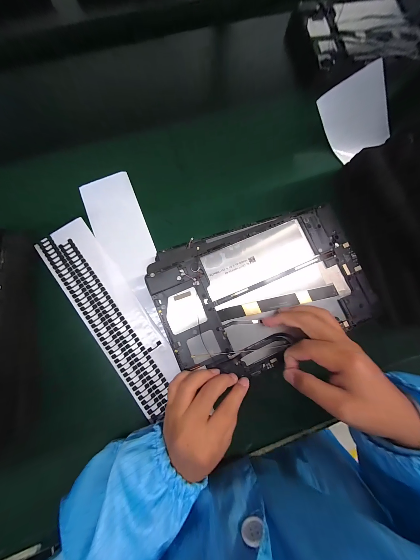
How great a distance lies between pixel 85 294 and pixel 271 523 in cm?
30.5

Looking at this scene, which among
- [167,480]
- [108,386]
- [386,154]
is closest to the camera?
[167,480]

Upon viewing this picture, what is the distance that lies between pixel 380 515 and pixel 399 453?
0.331 ft

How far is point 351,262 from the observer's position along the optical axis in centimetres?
23.7

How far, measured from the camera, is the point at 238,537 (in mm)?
152

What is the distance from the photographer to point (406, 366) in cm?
26.9

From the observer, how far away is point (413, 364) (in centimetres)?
27.1

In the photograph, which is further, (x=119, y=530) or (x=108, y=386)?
(x=108, y=386)

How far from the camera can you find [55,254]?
277 mm

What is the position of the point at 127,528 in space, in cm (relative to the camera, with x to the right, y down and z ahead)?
(-6.7, 20.1, 16.1)

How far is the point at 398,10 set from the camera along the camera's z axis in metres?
0.354

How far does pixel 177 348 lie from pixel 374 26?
0.625 meters

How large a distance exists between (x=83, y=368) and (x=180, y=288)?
0.731ft

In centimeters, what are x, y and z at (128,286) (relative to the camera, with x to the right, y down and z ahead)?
(-11.2, 0.9, 27.4)

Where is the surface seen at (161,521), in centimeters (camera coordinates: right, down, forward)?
(-4.0, 20.0, 16.5)

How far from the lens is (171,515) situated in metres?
0.169

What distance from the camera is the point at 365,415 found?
0.493ft

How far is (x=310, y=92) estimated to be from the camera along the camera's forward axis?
1.204 feet

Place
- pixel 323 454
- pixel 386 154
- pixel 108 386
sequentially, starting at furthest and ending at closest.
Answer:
pixel 108 386 → pixel 323 454 → pixel 386 154

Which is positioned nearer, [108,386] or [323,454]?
[323,454]

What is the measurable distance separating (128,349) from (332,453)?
294 millimetres

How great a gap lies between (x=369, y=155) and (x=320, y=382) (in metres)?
0.265

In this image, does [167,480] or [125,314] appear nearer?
[167,480]
